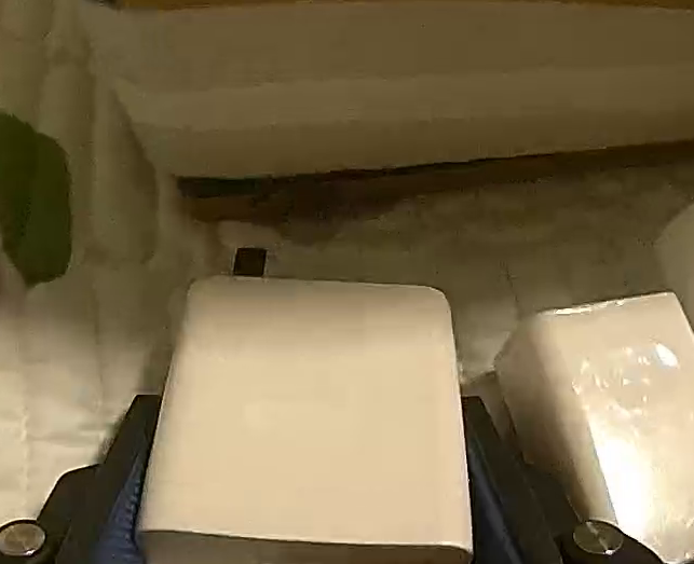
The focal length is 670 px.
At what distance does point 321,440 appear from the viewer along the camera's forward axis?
3.79 inches

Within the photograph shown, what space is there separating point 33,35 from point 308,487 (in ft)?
0.44

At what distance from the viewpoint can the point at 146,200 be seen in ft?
0.46

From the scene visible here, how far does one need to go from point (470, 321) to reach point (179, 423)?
6.5 centimetres

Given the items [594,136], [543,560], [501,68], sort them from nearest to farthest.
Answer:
[543,560]
[501,68]
[594,136]

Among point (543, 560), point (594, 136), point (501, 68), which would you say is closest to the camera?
point (543, 560)

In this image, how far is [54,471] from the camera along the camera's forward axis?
0.11 meters

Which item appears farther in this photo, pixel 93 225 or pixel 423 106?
pixel 93 225

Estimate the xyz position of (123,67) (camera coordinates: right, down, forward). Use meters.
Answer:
(-0.034, -0.033, 0.094)

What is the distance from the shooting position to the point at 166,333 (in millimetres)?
125

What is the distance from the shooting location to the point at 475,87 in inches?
4.13

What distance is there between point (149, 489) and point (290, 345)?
0.106 ft

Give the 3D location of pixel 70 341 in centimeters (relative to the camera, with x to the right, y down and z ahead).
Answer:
(-5.2, 1.2, 11.9)

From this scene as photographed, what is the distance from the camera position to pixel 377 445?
3.78 inches

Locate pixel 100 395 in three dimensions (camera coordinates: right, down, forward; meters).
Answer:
(-0.045, 0.021, 0.116)

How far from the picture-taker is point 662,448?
10.5 cm

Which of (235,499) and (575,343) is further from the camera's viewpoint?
(575,343)

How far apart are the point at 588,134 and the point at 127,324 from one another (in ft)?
0.32

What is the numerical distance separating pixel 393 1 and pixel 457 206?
0.228 ft

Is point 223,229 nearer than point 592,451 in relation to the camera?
No

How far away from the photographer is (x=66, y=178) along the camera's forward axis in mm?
136

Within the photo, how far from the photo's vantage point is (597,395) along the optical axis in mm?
109

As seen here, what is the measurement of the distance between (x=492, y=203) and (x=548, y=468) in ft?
0.21
